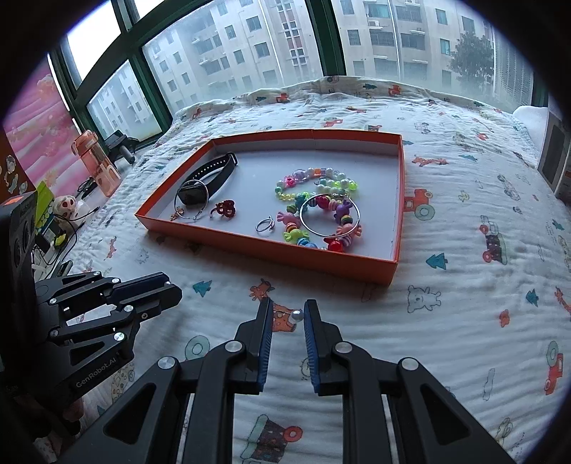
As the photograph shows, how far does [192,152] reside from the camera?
1.334ft

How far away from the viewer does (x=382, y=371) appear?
66mm

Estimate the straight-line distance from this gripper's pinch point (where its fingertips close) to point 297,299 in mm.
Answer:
25

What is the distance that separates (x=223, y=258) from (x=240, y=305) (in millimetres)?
53

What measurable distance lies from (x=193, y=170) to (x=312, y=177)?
20.2 centimetres

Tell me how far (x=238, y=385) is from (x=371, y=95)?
1.786 feet

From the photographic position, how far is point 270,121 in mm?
391

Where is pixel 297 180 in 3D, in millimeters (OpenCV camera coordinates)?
(12, -75, 238)

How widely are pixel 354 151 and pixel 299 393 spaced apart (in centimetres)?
27.0

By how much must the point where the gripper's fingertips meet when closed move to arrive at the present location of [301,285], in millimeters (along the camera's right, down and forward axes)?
(10, -8, 31)

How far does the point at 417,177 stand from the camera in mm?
206

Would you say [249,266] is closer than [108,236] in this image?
Yes

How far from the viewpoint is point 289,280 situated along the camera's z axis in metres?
0.164

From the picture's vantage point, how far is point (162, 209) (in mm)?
280

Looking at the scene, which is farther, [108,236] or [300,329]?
[108,236]

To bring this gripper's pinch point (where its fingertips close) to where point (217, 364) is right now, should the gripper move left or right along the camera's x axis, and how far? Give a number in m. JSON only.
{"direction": "left", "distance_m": 0.025}

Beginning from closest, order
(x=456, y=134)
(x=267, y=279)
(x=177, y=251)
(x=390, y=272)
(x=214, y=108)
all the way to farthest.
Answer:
(x=390, y=272) < (x=267, y=279) < (x=177, y=251) < (x=456, y=134) < (x=214, y=108)

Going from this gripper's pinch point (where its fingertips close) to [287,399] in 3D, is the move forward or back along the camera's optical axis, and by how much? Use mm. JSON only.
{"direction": "back", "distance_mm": 19}

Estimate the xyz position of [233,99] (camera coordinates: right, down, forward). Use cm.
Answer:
(-15.4, -42.3, 51.4)

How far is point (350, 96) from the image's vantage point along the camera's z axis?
1.273ft

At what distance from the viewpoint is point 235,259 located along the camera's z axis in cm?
19.0

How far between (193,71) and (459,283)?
0.801 metres

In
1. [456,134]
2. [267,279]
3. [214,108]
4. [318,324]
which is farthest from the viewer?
[214,108]

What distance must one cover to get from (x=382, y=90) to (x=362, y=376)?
54.5cm

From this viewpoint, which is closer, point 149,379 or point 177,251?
point 149,379

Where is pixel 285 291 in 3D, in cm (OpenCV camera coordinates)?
(-0.1, 3.3, 16.0)

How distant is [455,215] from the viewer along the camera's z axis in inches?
6.36
